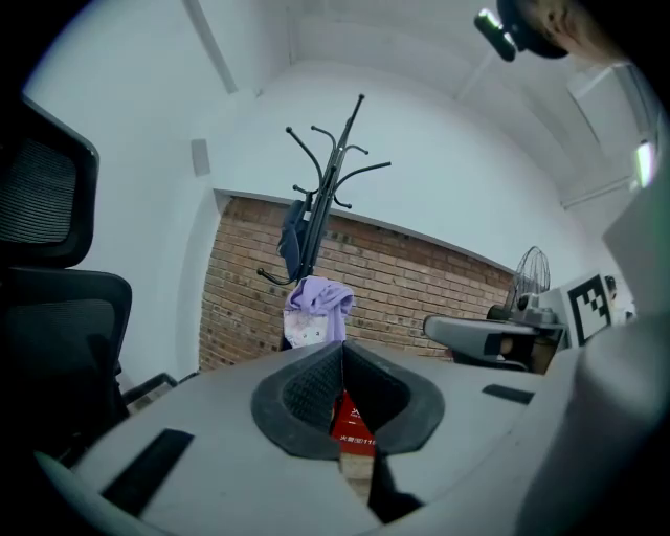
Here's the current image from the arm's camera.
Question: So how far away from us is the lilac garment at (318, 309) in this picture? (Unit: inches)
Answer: 15.9 inches.

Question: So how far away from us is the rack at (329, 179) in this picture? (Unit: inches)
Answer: 16.4 inches.

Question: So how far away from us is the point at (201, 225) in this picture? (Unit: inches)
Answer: 30.4 inches.

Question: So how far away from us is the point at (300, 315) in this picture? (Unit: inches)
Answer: 16.3 inches.

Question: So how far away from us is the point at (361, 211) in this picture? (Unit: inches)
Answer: 31.2 inches.

